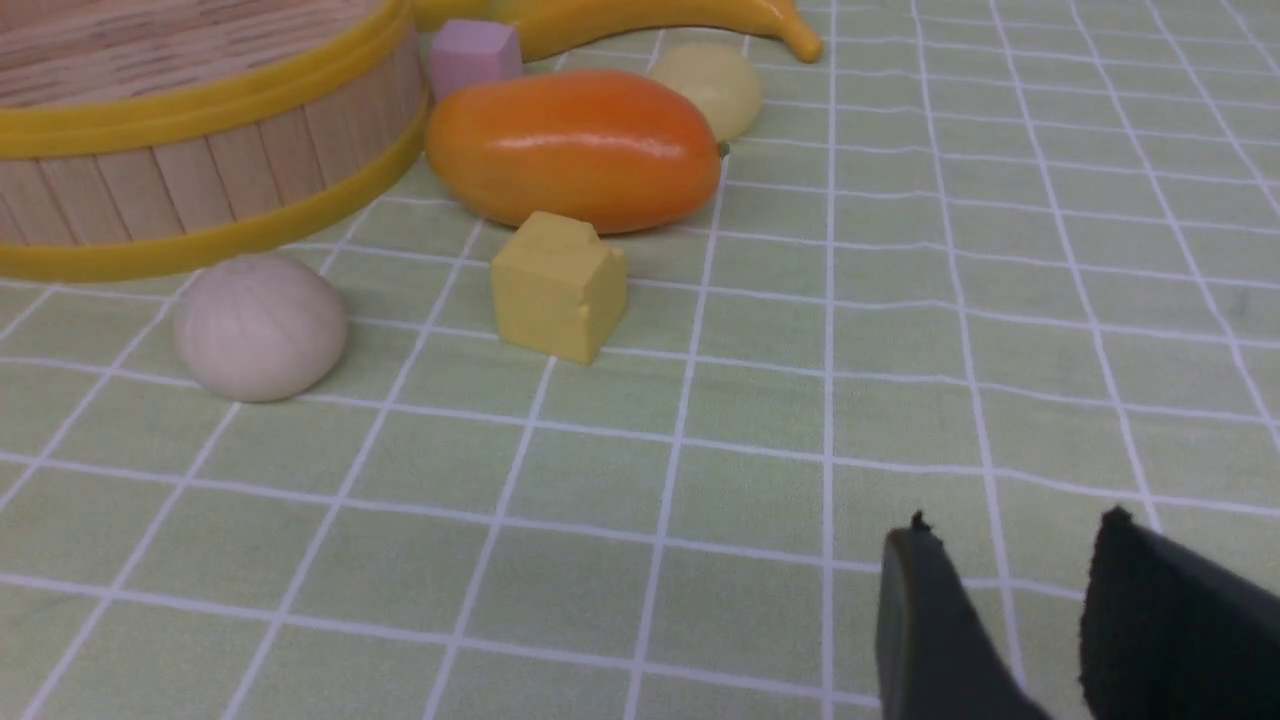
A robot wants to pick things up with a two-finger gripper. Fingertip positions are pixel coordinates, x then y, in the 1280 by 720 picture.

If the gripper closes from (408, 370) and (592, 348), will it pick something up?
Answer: No

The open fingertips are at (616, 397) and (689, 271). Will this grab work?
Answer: No

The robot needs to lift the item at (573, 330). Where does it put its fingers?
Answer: [[479, 332], [651, 309]]

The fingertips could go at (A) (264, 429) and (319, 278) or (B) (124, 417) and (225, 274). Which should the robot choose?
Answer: A

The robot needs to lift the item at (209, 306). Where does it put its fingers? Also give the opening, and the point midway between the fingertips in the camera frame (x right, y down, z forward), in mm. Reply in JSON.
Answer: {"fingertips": [[154, 385], [378, 315]], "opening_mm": 73, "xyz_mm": [-130, -9, 304]}

